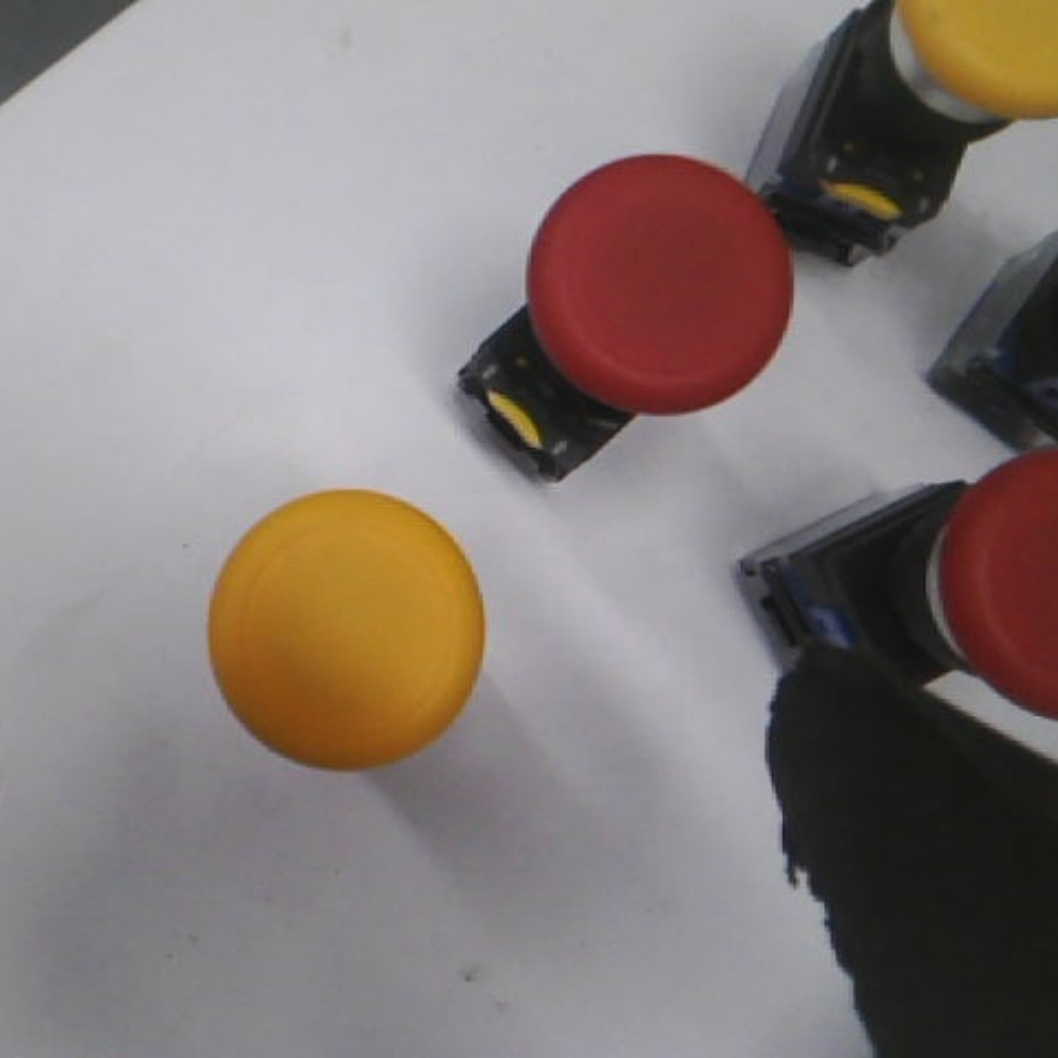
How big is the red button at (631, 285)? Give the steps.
Physical size ~ 3.8 cm
Edge pixels: (527, 285), (792, 285)
Apparent size = 792 - 527 = 265 px
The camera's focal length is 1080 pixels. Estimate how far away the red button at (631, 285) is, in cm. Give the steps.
Distance from the camera = focal length * physical size / apparent size = 1080 * 3.8 / 265 = 15.5 cm
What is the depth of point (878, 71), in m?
0.184
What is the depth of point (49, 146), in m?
0.230
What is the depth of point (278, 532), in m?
0.149
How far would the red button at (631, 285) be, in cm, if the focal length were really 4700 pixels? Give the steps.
Distance from the camera = focal length * physical size / apparent size = 4700 * 3.8 / 265 = 67.4 cm
